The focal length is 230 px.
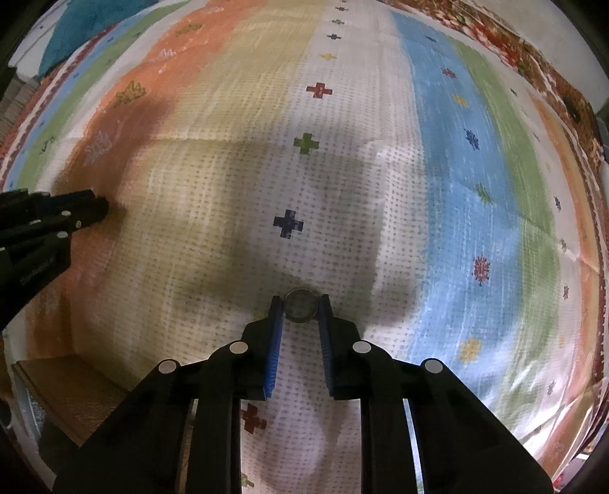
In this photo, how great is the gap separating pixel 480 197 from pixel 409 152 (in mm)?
70

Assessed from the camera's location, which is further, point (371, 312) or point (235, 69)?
point (235, 69)

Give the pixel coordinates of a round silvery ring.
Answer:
(302, 308)

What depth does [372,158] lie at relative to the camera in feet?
0.464

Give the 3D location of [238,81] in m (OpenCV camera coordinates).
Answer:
(-0.055, -0.141, 0.155)

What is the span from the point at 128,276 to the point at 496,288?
0.257 m

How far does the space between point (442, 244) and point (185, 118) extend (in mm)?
206

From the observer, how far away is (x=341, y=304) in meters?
0.121

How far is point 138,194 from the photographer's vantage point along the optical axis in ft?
0.425

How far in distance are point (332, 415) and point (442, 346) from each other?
79 mm

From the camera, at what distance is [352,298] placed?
122 mm

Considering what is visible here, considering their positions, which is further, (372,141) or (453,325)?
(372,141)

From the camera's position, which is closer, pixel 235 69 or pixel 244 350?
pixel 244 350

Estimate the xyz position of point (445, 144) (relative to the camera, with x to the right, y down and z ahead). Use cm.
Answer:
(11.5, -8.5, 15.0)

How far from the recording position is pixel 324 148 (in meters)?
0.142

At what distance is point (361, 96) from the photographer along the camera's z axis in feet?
0.510

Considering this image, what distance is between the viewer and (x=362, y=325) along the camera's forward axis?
11.9cm

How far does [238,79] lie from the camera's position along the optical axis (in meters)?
0.155
